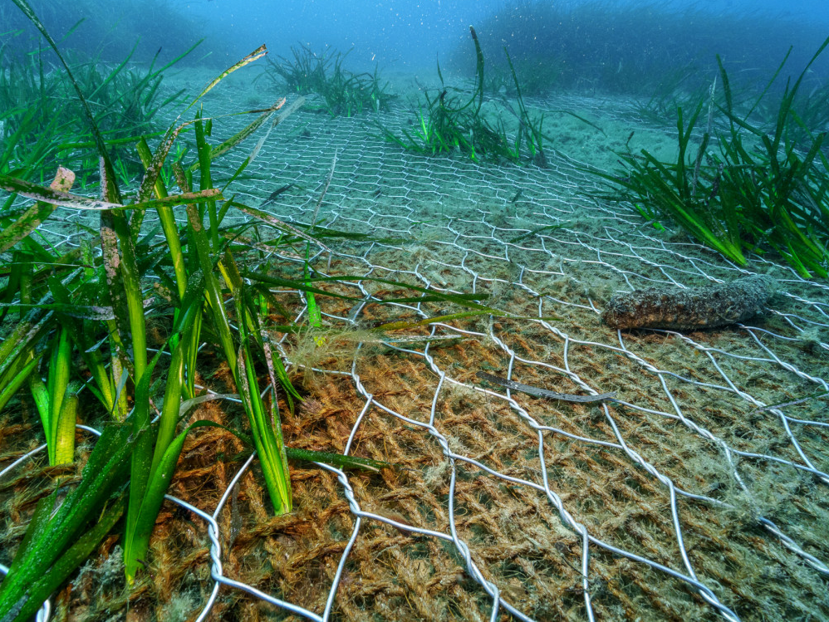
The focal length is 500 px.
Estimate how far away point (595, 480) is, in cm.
40.7
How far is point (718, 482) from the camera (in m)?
0.405
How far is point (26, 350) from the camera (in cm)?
40.3
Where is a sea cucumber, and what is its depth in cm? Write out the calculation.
Pixel: (690, 305)
Edge pixels: (600, 314), (773, 293)
Span in pixels = sqrt((773 - 600)^2 + (314 - 293)^2) = 174 px
Real span ≈ 20.0 cm
Distance = focal length * real span / span in pixels = 500 * 20.0 / 174 = 57.5 cm
